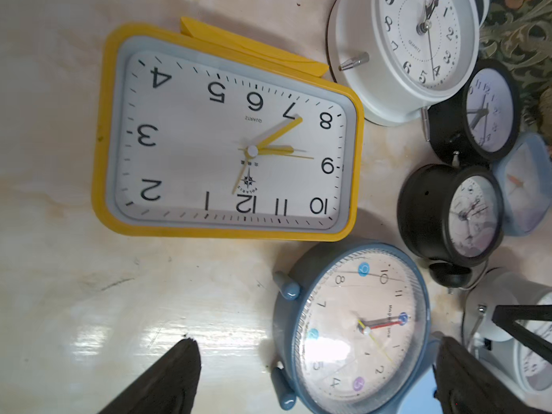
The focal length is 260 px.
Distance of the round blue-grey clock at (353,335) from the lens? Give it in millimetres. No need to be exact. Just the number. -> 195
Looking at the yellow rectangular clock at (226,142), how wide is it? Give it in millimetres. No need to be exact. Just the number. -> 148
